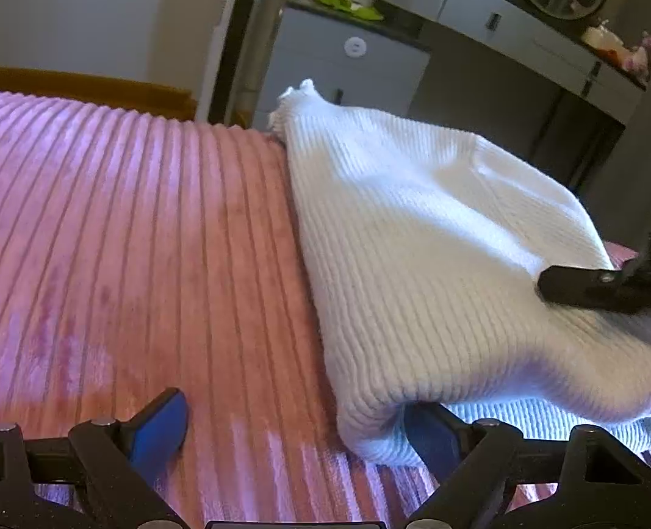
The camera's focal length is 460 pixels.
Query: I need to know which of the spot at (122, 86) and the spot at (40, 252) is farther from the camera.
Result: spot at (122, 86)
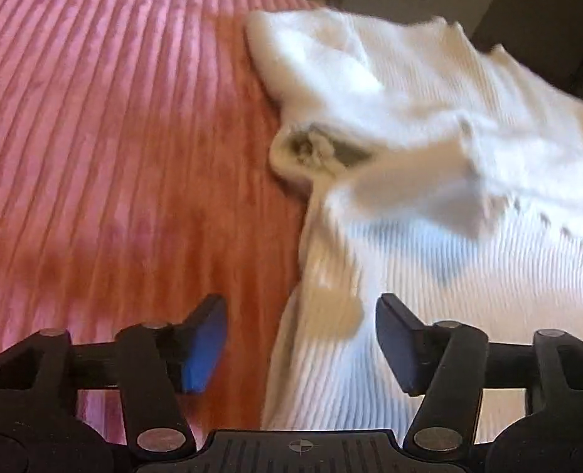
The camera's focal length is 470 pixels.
Query: I need to know which of the spot at (494, 160) and the spot at (150, 178) is farther from the camera.
Result: spot at (494, 160)
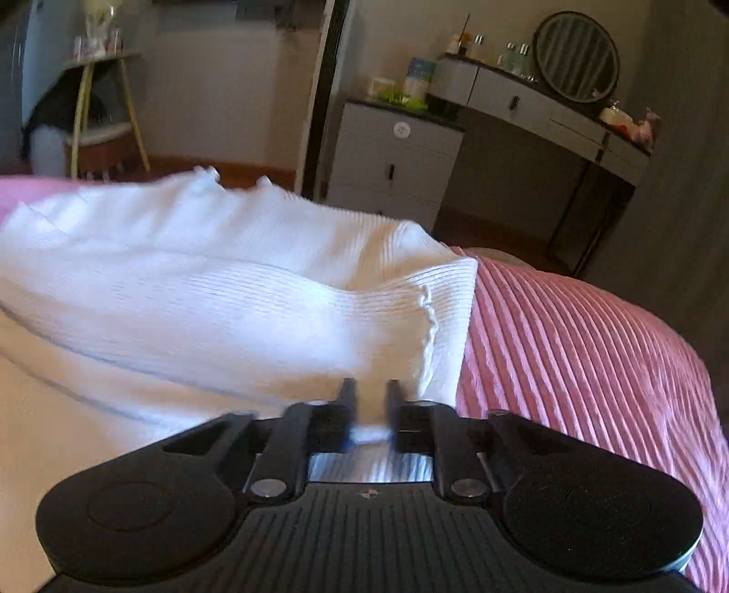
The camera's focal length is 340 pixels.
Query: I need to know which of the spot at (303, 98) and the spot at (454, 137) is farther from the camera.
Result: spot at (303, 98)
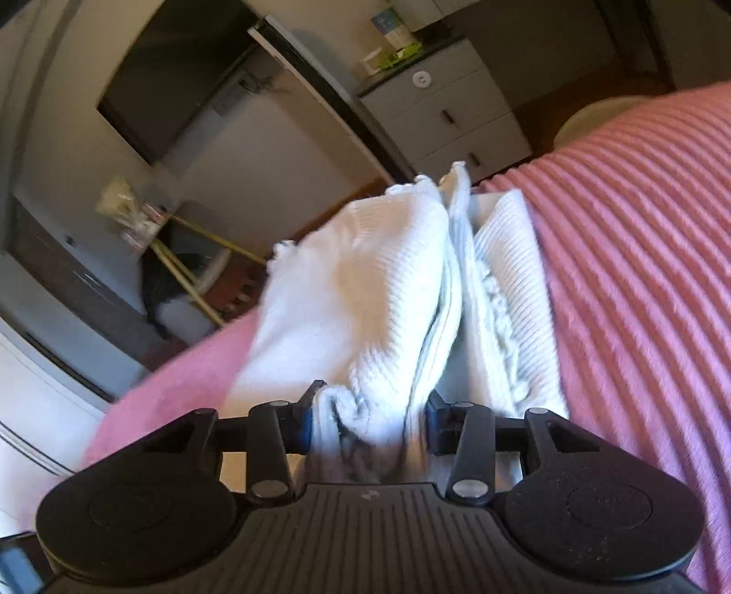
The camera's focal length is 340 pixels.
Query: I need to know which of the spot at (595, 328) and the spot at (238, 48) is farther from the camera.
Result: spot at (238, 48)
